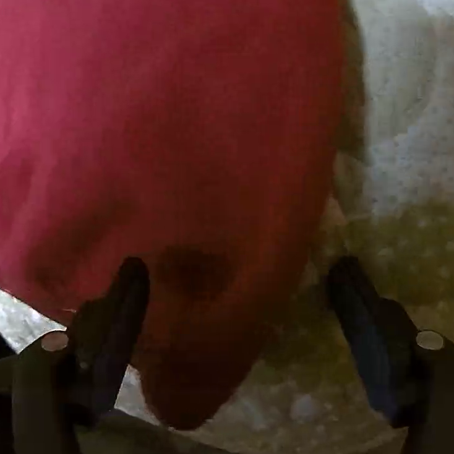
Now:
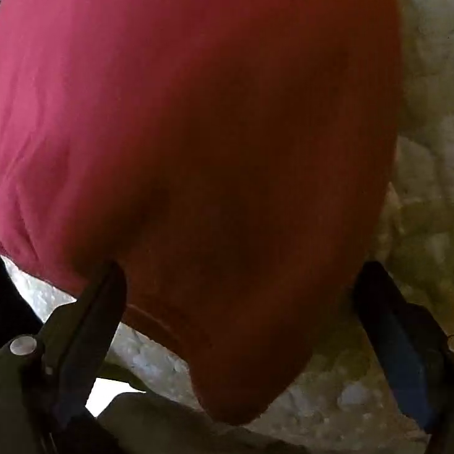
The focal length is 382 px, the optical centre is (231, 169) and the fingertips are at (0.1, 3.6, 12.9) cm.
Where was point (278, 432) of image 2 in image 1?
[235, 446]
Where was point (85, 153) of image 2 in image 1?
[48, 167]
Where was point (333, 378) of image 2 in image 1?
[283, 391]
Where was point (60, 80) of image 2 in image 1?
[27, 94]
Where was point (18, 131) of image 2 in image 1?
out of view
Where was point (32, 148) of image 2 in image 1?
out of view
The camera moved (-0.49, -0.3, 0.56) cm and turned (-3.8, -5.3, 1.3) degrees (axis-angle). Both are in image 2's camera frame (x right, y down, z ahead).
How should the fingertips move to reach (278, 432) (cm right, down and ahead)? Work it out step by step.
In image 1: (235, 446)
Lens distortion: too large to triangulate
Depth ~ 12.9 cm
Right of the camera ~ 1.9 cm
Down from the camera ~ 10.8 cm
Offset = (right, down, depth) - fingertips = (1.9, 10.8, 12.9) - (0.1, 3.6, 12.9) = (1.8, 7.2, 0.0) cm
Would closing now pinch that exact spot? no
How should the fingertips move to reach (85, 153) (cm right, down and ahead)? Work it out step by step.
In image 1: (48, 167)
Lens distortion: too large to triangulate
Depth ~ 15.8 cm
Right of the camera ~ -6.4 cm
Down from the camera ~ -0.7 cm
Offset = (right, down, depth) - fingertips = (-6.4, -0.7, 15.8) - (0.1, 3.6, 12.9) = (-6.5, -4.3, 2.9) cm
Would closing now pinch that exact spot? no
